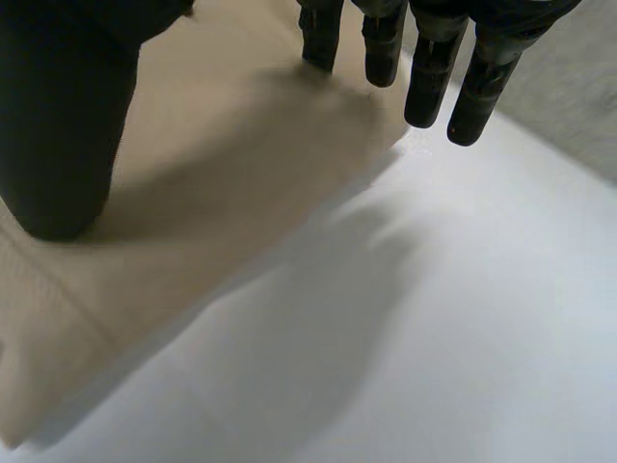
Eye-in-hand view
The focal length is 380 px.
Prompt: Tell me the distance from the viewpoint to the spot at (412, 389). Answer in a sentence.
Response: The distance from the camera to the spot at (412, 389) is 0.183 m.

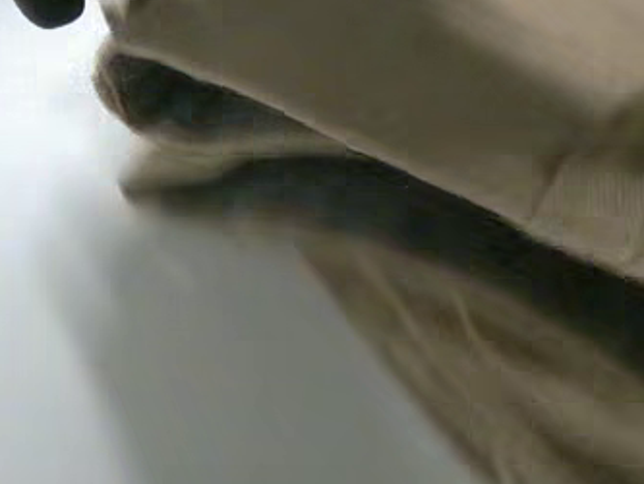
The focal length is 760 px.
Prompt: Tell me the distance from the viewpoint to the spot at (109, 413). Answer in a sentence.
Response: The distance from the camera to the spot at (109, 413) is 0.169 m.

